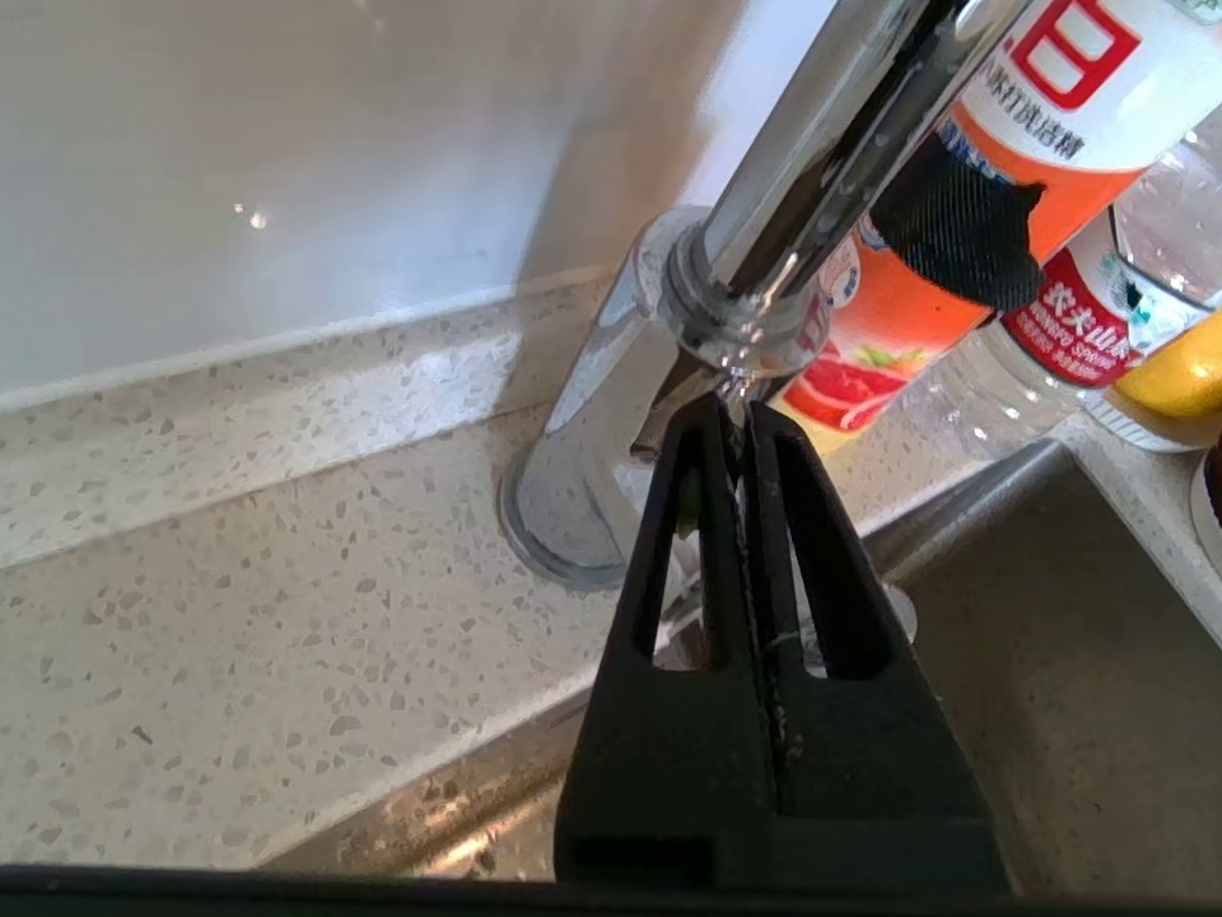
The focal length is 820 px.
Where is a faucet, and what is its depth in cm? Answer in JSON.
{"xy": [713, 313], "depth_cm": 16.7}
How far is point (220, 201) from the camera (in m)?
0.153
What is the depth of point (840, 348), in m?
0.251
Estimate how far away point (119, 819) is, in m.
0.177
